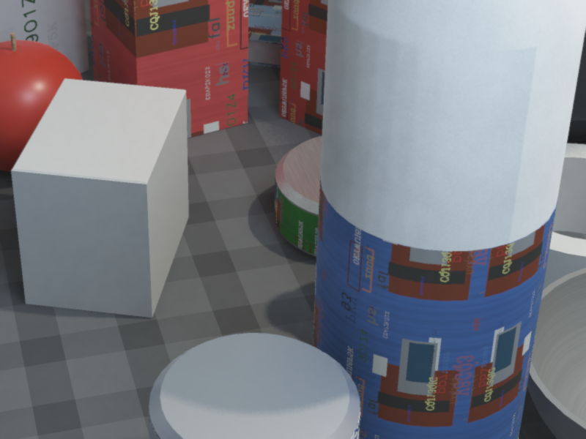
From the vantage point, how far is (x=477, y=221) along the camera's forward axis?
46.8cm

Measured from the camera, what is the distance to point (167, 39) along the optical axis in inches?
30.77

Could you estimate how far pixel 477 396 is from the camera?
517 millimetres

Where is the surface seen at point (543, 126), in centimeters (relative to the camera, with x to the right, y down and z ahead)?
(8.3, -3.1, 45.7)

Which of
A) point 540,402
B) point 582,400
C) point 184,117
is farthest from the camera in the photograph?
point 184,117

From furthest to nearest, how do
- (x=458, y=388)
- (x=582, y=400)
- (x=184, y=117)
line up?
(x=184, y=117)
(x=582, y=400)
(x=458, y=388)

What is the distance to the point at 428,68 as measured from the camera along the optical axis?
43.5 centimetres

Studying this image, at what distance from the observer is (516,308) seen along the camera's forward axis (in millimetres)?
501

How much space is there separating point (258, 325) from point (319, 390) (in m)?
0.204

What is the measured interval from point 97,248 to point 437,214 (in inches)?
9.67

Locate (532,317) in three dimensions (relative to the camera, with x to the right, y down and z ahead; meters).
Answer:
(0.090, 0.037, 0.517)

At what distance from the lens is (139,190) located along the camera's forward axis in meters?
0.641

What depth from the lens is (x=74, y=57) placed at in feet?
2.880

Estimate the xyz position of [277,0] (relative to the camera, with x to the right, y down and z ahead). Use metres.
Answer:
(-0.010, -0.151, 0.943)

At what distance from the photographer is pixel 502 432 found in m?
0.540

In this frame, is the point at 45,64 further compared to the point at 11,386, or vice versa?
the point at 45,64

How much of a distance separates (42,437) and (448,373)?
205 mm

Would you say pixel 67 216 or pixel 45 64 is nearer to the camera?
pixel 67 216

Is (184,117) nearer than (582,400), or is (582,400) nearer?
(582,400)

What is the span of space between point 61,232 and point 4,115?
0.114 metres

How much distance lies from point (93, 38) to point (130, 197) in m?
0.221

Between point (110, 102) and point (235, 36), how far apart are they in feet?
0.428

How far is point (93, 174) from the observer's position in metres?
0.643
